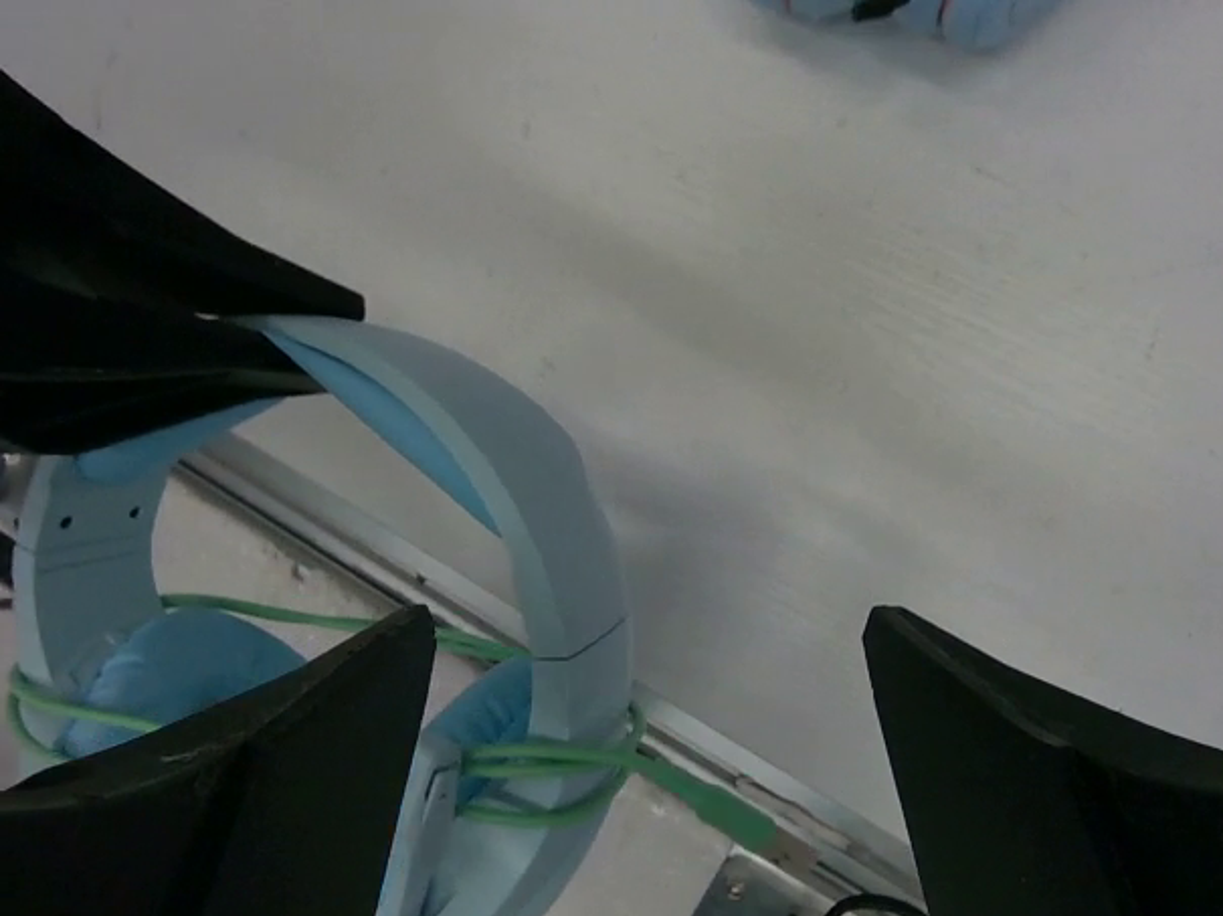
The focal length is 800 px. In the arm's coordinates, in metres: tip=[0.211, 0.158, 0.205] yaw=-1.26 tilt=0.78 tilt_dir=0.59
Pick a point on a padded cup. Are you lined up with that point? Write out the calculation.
Padded cup: at (186, 662)
Where the gripper would land, going straight down: (781, 496)
Gap right in the image ~ -0.161 m
Gap up in the image ~ -0.038 m
Image right, in the arm's axes = (cos(yaw), sin(yaw)) = (cos(-1.26), sin(-1.26)) = (0.306, -0.952)
Image up, in the arm's axes = (-sin(yaw), cos(yaw)) = (0.952, 0.306)
Move = gap right * image right + gap up * image up = -0.161 * (0.306, -0.952) + (-0.038) * (0.952, 0.306) = (-0.085, 0.142) m
New position = tip + move = (0.211, 0.158) + (-0.085, 0.142) = (0.126, 0.300) m
Length of the move = sqrt((-0.085)**2 + 0.142**2) = 0.165 m
Lined up (within 0.02 m)? 0.165 >= 0.02, so no
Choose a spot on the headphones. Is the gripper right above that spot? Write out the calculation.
Headphones: at (469, 884)
Where the gripper would land, going straight down: (781, 496)
Gap right in the image ~ -0.052 m
Gap up in the image ~ -0.076 m
Image right, in the arm's axes = (cos(yaw), sin(yaw)) = (cos(-1.26), sin(-1.26)) = (0.306, -0.952)
Image up, in the arm's axes = (-sin(yaw), cos(yaw)) = (0.952, 0.306)
Move = gap right * image right + gap up * image up = -0.052 * (0.306, -0.952) + (-0.076) * (0.952, 0.306) = (-0.088, 0.026) m
New position = tip + move = (0.211, 0.158) + (-0.088, 0.026) = (0.123, 0.184) m
Length of the move = sqrt((-0.088)**2 + 0.026**2) = 0.092 m
Lined up (within 0.02 m)? 0.092 >= 0.02, so no
